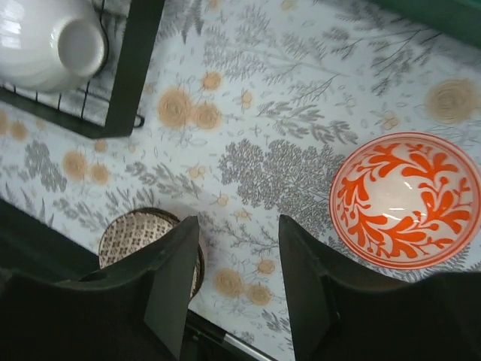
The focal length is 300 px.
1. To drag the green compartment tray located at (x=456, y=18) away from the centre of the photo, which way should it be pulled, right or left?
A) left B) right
B) right
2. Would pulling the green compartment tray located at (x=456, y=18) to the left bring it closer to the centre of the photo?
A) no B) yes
B) yes
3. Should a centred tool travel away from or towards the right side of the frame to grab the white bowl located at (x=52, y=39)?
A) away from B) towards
A) away from
